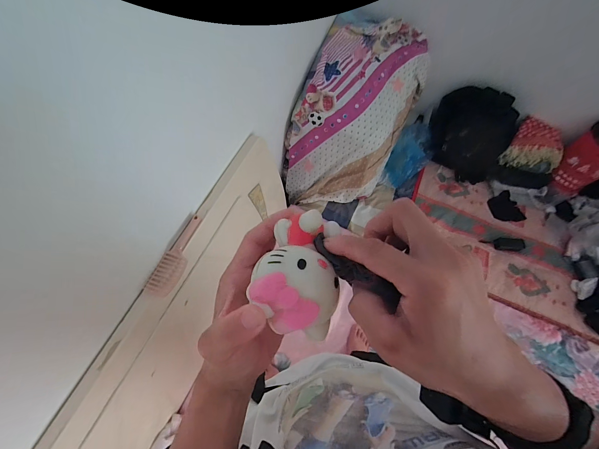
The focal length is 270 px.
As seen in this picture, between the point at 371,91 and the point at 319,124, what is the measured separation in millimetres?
269

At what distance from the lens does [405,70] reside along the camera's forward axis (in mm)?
1260

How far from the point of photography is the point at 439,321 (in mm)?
151

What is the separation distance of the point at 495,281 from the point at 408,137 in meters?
0.895

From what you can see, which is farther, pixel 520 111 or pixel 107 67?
pixel 520 111

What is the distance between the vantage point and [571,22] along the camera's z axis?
1.203 metres

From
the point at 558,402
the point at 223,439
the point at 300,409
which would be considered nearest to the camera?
the point at 558,402

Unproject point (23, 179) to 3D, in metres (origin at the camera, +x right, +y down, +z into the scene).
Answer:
(-0.541, -0.089, 0.539)

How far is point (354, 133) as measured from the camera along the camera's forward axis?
120.4 cm

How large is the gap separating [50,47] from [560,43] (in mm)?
1881

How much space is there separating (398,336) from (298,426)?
172 mm

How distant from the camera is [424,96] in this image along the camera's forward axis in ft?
5.268

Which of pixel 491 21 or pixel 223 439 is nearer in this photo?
pixel 223 439

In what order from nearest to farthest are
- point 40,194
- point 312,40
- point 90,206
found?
point 40,194 < point 90,206 < point 312,40

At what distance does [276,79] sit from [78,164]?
33.15 inches

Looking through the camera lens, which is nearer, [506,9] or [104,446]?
[104,446]

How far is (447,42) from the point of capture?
54.71 inches

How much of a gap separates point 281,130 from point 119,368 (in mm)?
1095

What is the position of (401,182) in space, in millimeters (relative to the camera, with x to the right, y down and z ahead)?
(573, -237, 1545)

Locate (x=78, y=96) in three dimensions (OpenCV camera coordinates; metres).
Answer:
(-0.501, -0.289, 0.622)

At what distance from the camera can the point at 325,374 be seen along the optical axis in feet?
1.196

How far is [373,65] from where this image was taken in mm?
1206

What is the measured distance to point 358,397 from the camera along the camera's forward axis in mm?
318
